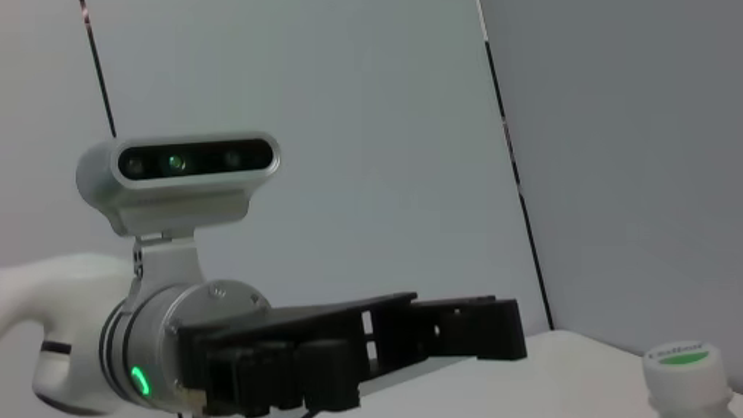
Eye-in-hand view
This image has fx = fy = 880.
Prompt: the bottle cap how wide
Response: 1.2 inches.

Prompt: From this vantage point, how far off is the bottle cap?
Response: 13.9 inches.

